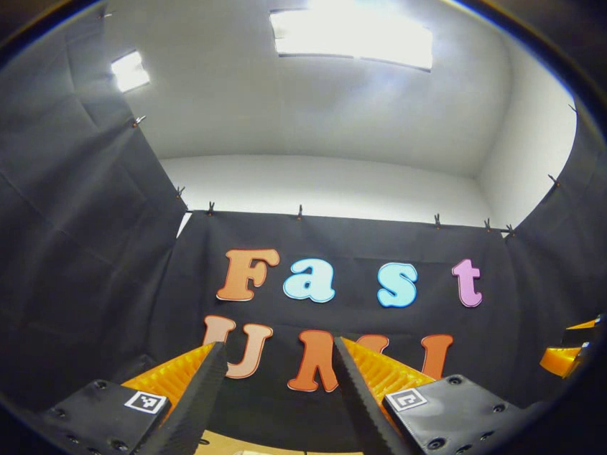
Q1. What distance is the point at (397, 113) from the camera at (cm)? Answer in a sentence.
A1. The distance between the lens and the point at (397, 113) is 174.8 cm.

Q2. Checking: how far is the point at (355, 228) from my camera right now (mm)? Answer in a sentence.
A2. From the viewpoint of this photo, the point at (355, 228) is 1269 mm away.

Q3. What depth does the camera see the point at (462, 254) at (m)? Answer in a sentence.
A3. The estimated depth of the point at (462, 254) from the camera is 1.036 m.

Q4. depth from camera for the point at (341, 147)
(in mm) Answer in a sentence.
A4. Looking through the camera, the point at (341, 147) is about 2328 mm away.

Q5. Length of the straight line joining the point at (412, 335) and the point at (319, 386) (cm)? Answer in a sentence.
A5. The straight-line distance between the point at (412, 335) and the point at (319, 386) is 44.2 cm.

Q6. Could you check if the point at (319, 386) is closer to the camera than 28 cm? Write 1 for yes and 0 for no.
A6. 0

